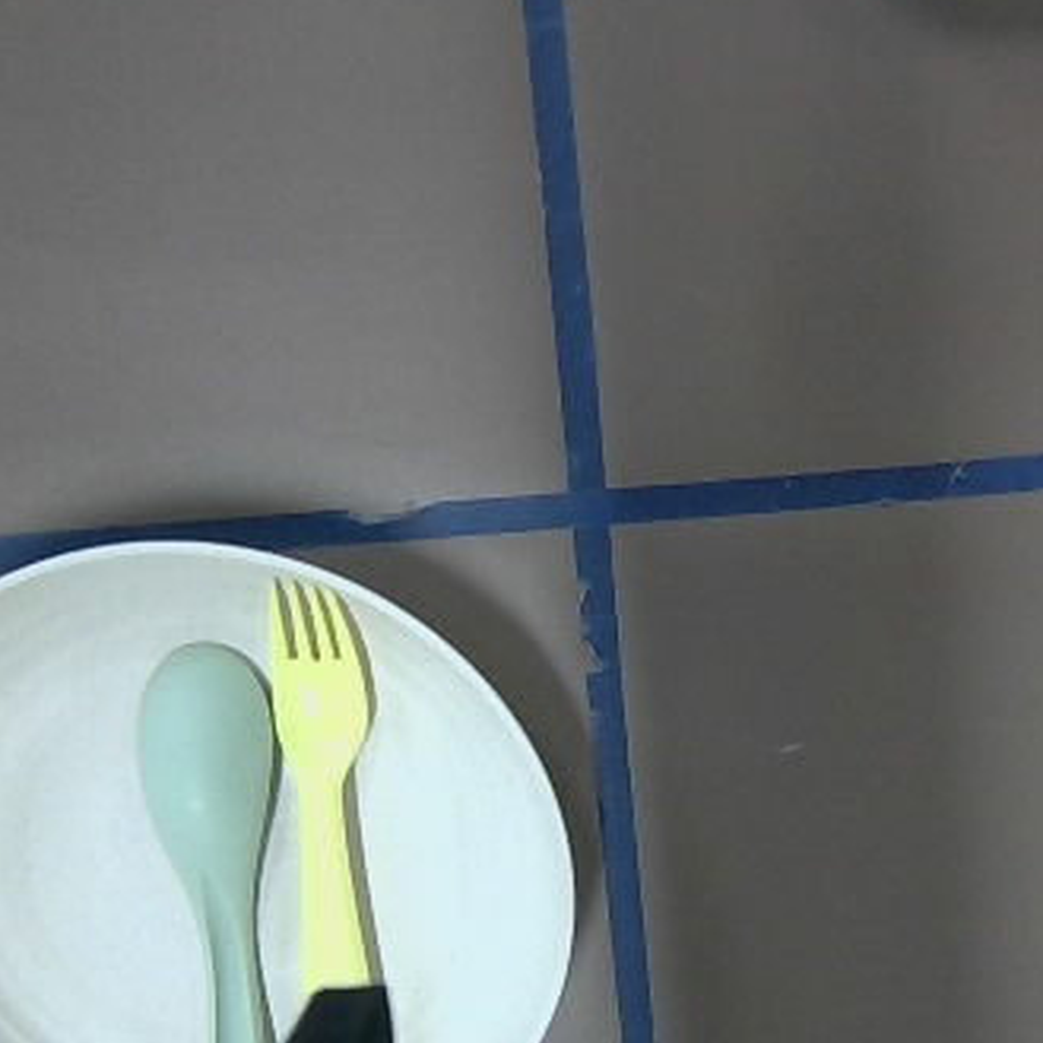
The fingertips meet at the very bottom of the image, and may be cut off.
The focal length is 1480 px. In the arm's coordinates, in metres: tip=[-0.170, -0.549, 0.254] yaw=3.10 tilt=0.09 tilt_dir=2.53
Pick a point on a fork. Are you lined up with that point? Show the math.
Fork: pixel (312, 635)
Where the gripper would land: (723, 567)
Error right in the picture ≈ -0.111 m
Error up in the picture ≈ -0.013 m
Picture right, in the arm's axes = (cos(yaw), sin(yaw)) = (cos(3.10), sin(3.10)) = (-0.999, 0.042)
Picture up, in the arm's axes = (-sin(yaw), cos(yaw)) = (-0.042, -0.999)
Move = error right * picture right + error up * picture up = -0.111 * (-0.999, 0.042) + (-0.013) * (-0.042, -0.999) = (0.111, 0.008) m
New position = tip + move = (-0.170, -0.549) + (0.111, 0.008) = (-0.059, -0.541) m
Distance to move = sqrt(0.111^2 + 0.008^2) = 0.111 m
Lined up (within 0.02 m)? 0.111 >= 0.02, so no
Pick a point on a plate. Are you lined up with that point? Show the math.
Plate: pixel (17, 949)
Where the gripper would land: (723, 567)
Error right in the picture ≈ -0.206 m
Error up in the picture ≈ -0.107 m
Picture right, in the arm's axes = (cos(yaw), sin(yaw)) = (cos(3.10), sin(3.10)) = (-0.999, 0.042)
Picture up, in the arm's axes = (-sin(yaw), cos(yaw)) = (-0.042, -0.999)
Move = error right * picture right + error up * picture up = -0.206 * (-0.999, 0.042) + (-0.107) * (-0.042, -0.999) = (0.210, 0.098) m
New position = tip + move = (-0.170, -0.549) + (0.210, 0.098) = (0.040, -0.451) m
Distance to move = sqrt(0.210^2 + 0.098^2) = 0.232 m
Lined up (within 0.02 m)? 0.232 >= 0.02, so no
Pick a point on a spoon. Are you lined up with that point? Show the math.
Spoon: pixel (207, 727)
Where the gripper would land: (723, 567)
Error right in the picture ≈ -0.141 m
Error up in the picture ≈ -0.037 m
Picture right, in the arm's axes = (cos(yaw), sin(yaw)) = (cos(3.10), sin(3.10)) = (-0.999, 0.042)
Picture up, in the arm's axes = (-sin(yaw), cos(yaw)) = (-0.042, -0.999)
Move = error right * picture right + error up * picture up = -0.141 * (-0.999, 0.042) + (-0.037) * (-0.042, -0.999) = (0.142, 0.031) m
New position = tip + move = (-0.170, -0.549) + (0.142, 0.031) = (-0.028, -0.518) m
Distance to move = sqrt(0.142^2 + 0.031^2) = 0.145 m
Lined up (within 0.02 m)? 0.145 >= 0.02, so no
